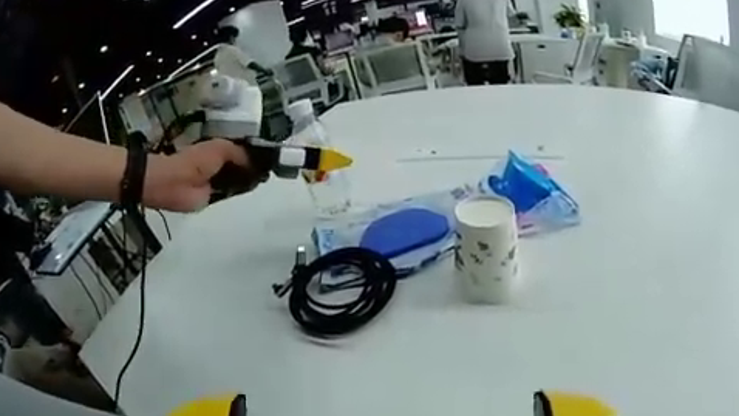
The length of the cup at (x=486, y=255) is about 96 mm.
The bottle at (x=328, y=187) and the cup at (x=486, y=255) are 257 mm apart.
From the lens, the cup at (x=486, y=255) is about 266 mm away.
